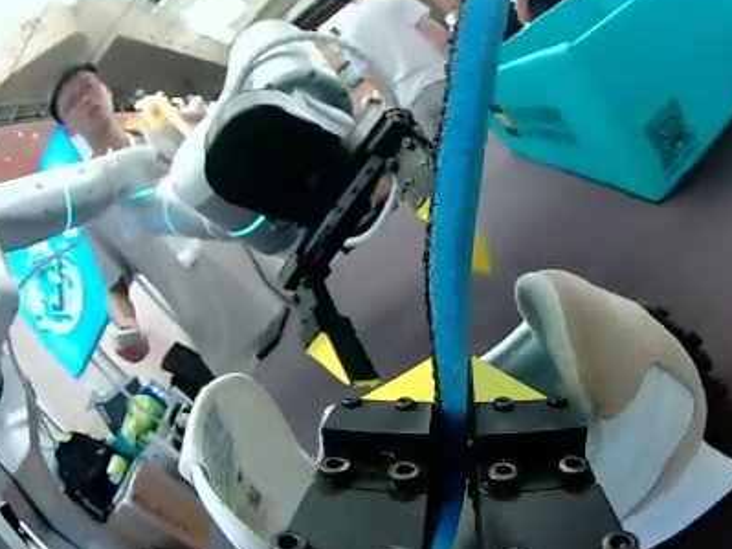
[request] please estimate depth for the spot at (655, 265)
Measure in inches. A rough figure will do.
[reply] 8
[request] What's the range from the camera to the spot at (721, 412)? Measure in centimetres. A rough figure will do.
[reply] 11
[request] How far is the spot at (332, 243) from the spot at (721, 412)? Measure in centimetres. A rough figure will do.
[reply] 24
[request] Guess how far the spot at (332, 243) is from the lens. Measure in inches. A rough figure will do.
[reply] 10
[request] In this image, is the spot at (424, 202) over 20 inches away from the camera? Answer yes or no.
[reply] No
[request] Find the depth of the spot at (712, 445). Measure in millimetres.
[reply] 106
